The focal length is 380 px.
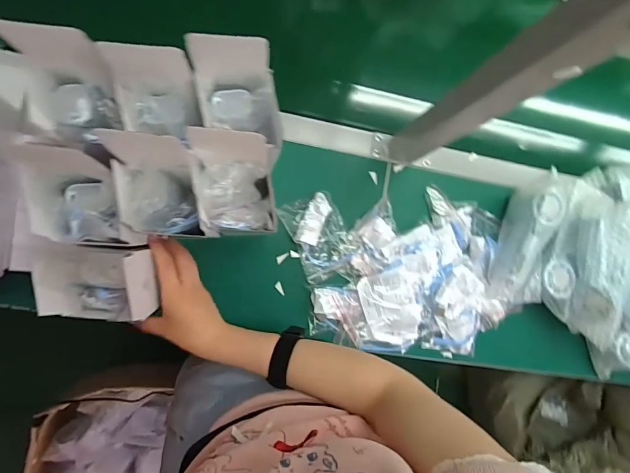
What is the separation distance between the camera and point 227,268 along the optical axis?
0.567 meters

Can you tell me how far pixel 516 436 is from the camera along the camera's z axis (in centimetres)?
106.9

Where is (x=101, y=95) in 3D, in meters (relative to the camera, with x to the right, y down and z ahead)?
(-0.208, -0.137, 0.370)

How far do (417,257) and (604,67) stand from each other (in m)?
1.121

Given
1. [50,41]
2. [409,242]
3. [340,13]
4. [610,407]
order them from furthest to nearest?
[610,407] → [340,13] → [409,242] → [50,41]

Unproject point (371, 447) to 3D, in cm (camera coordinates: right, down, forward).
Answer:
(3.9, 14.4, 25.7)

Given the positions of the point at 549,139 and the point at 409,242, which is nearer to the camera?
the point at 409,242

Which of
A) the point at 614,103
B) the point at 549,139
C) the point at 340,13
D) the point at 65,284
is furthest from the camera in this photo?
the point at 614,103

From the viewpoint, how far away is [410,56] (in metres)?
0.849

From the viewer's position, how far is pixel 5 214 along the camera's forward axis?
0.423 m

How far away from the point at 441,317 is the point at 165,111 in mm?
467

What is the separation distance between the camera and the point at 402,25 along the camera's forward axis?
0.800 meters

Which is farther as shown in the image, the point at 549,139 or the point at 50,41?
the point at 549,139

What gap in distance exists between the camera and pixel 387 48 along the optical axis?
86.0 centimetres

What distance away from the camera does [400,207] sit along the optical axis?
23.08 inches

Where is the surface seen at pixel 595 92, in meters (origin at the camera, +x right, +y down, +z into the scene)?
(0.921, -0.472, 1.222)

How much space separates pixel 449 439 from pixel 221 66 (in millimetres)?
386

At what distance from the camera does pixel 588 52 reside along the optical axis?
265 mm

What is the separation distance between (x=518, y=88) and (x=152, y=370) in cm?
124.5

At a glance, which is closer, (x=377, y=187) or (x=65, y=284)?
(x=65, y=284)

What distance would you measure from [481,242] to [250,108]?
0.411m

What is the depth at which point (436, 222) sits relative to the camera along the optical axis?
590 mm

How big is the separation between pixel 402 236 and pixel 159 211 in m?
0.347
